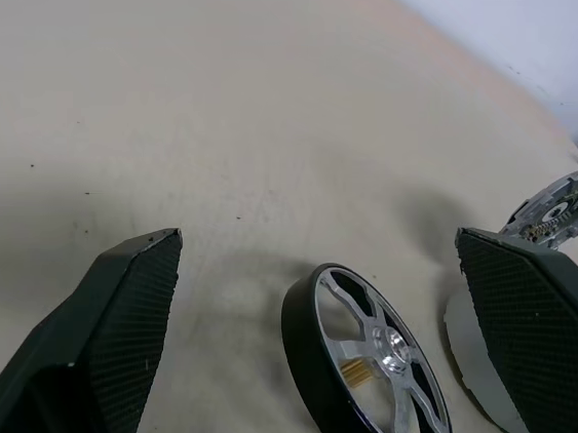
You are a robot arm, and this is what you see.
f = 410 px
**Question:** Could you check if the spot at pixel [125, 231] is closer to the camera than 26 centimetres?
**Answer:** Yes

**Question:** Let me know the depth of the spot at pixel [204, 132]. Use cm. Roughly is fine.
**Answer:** Around 20 centimetres

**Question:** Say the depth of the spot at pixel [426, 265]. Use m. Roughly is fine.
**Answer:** Around 0.25 metres

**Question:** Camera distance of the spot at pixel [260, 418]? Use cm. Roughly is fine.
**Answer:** Around 13 centimetres

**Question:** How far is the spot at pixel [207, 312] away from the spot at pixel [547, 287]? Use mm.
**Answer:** Around 107 millimetres

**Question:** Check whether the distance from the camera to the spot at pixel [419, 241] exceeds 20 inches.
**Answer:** No

